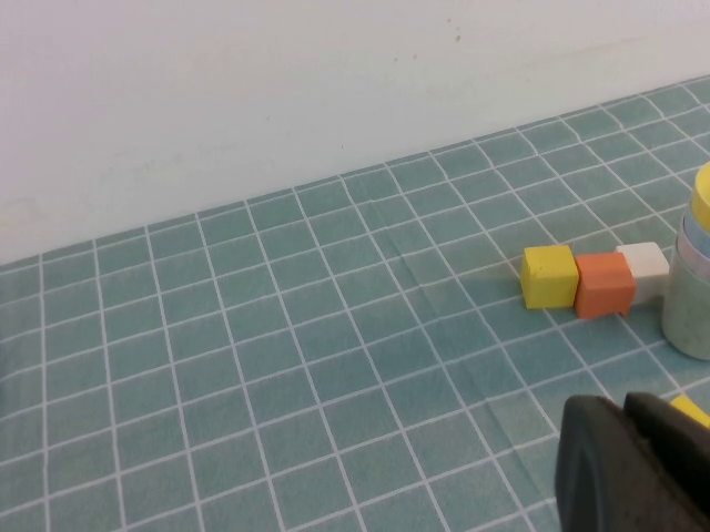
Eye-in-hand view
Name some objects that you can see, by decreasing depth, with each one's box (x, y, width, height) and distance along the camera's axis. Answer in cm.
- white block: [616, 242, 53, 62], 51.9 cm
- yellow block: [521, 245, 58, 64], 51.2 cm
- orange block: [575, 253, 61, 66], 50.2 cm

